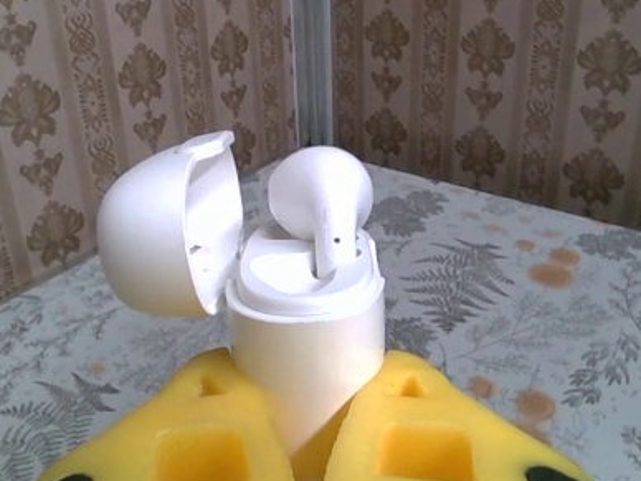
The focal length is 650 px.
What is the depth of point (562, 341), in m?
0.520
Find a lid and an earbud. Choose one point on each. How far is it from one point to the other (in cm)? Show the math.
Lid: at (170, 214), depth ≈ 7.7 cm
Earbud: at (321, 185), depth ≈ 9.1 cm
Offset in the image plane ≈ 1.9 cm
Depth offset = 9.1 − 7.7 = 1.4 cm
Distance = √(offset in the image plane² + depth offset²) = √(1.9² + 1.4²) = 2.4 cm
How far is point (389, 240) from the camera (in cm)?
68.1
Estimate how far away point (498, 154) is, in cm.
81.8
